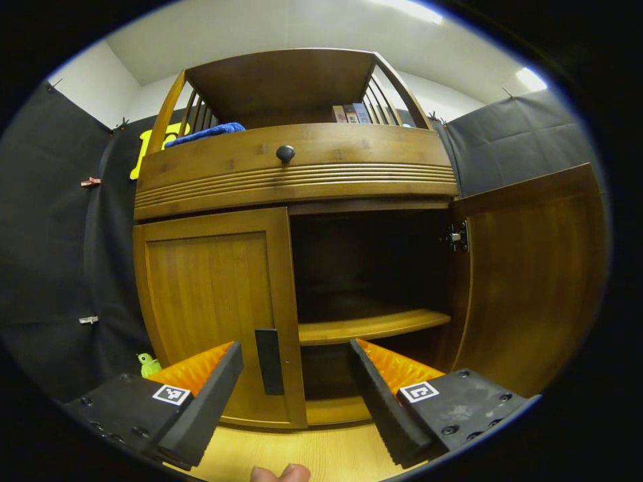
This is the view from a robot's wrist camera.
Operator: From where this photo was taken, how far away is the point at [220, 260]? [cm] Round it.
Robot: Estimated at 30 cm.
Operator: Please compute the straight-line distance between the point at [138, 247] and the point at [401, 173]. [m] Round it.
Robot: About 0.47 m apart.
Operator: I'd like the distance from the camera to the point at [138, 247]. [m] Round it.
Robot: Its depth is about 0.27 m.
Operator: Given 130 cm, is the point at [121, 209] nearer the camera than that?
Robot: yes
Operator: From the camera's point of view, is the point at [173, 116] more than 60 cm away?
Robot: yes
